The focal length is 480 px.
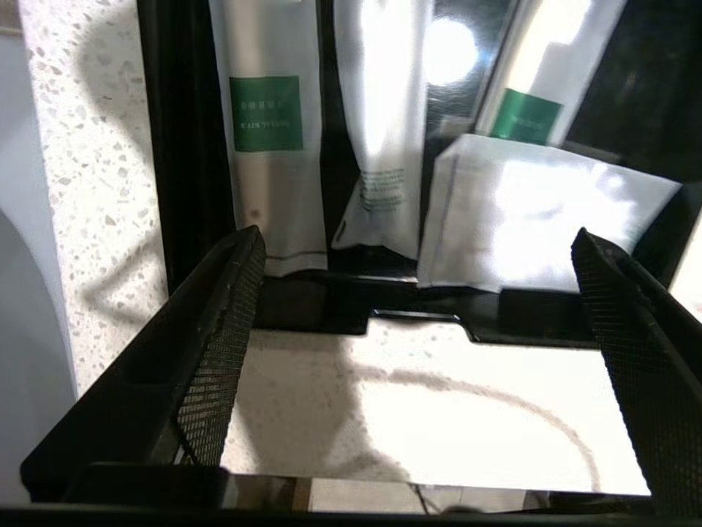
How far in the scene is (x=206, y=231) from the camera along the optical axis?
21.4 centimetres

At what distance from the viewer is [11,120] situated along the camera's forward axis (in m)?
0.441

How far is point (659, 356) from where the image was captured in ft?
0.280

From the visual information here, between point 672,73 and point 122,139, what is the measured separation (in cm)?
22.9

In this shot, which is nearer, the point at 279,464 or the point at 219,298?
the point at 219,298

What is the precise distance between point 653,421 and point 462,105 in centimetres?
14.0

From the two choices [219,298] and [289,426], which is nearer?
[219,298]

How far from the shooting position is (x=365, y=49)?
17.9 centimetres

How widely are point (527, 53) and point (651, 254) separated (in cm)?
9.7

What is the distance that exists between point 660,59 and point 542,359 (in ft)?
0.495

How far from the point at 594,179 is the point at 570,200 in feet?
0.040

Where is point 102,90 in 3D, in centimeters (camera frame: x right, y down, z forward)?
(-10.3, -7.2, 20.5)

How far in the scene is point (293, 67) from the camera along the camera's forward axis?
0.592 ft

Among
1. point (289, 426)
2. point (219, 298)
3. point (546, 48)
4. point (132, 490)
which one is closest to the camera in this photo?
point (132, 490)

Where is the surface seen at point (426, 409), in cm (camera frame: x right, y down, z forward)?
(4.3, 8.2, 26.4)

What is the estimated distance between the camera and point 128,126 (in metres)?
0.210

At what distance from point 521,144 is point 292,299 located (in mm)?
117

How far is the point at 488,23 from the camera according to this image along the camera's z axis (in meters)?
0.179

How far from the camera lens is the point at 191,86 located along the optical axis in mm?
188

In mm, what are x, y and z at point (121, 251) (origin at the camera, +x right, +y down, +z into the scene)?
(-109, -6, 232)

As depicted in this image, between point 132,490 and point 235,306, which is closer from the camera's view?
point 132,490

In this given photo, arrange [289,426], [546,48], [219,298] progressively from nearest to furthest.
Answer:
[219,298] < [546,48] < [289,426]

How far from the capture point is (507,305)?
202mm
